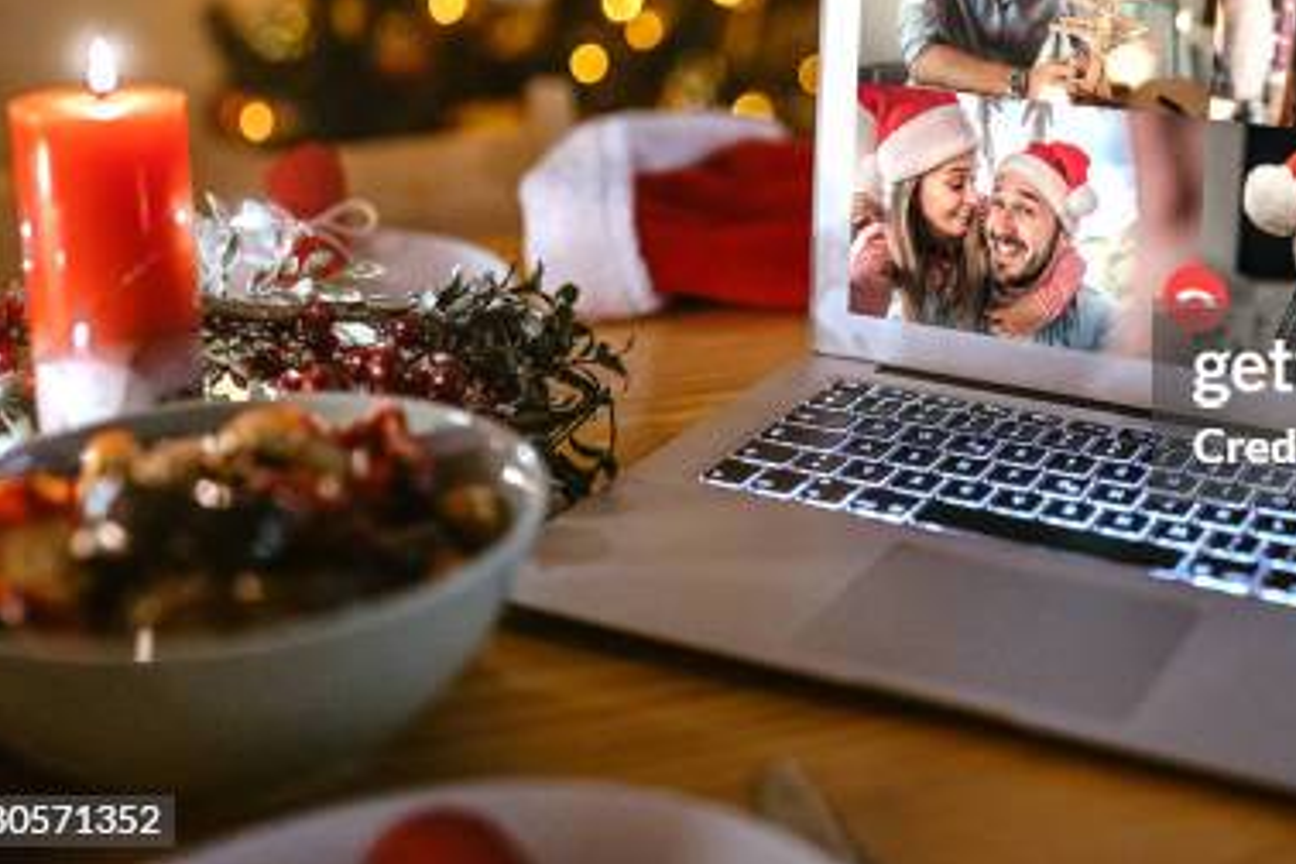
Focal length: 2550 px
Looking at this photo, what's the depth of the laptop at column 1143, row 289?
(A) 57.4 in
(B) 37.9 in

(B) 37.9 in

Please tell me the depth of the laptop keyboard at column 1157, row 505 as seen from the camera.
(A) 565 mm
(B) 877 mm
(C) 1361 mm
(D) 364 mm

(B) 877 mm

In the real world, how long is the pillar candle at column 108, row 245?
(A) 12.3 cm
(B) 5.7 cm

(A) 12.3 cm

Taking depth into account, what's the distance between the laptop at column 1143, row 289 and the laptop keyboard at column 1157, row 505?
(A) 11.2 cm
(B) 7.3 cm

(A) 11.2 cm

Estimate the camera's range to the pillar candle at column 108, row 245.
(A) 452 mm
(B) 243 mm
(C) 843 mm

(C) 843 mm

